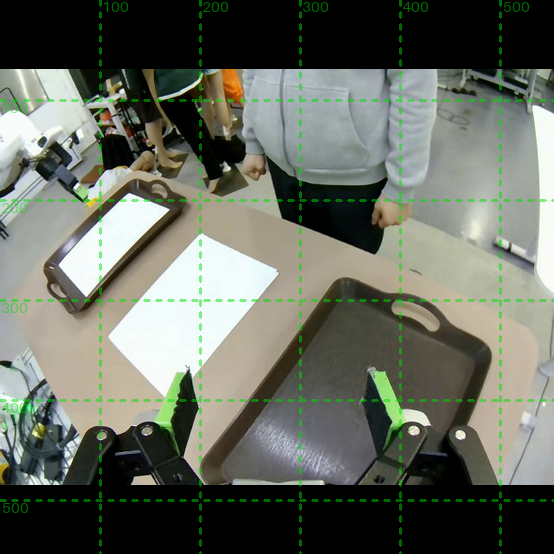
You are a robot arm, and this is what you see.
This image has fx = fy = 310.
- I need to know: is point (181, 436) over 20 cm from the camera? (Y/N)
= N
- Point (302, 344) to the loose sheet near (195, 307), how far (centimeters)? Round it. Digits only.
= 22
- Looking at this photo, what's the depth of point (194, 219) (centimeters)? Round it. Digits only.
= 70
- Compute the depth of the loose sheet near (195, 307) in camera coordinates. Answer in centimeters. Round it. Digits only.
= 56
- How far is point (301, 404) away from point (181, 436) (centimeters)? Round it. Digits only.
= 34
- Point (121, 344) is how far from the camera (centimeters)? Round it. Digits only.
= 54
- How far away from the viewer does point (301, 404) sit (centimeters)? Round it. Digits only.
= 43
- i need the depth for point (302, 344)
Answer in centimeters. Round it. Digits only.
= 47
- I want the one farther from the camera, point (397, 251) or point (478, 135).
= point (478, 135)
